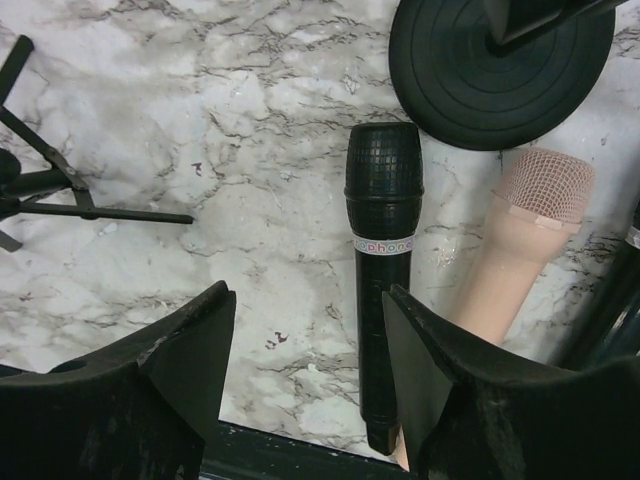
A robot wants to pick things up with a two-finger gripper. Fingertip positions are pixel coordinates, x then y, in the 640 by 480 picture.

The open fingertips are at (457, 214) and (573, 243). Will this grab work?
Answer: Yes

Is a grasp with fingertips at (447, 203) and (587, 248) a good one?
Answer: Yes

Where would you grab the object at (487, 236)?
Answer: [[458, 228], [558, 256]]

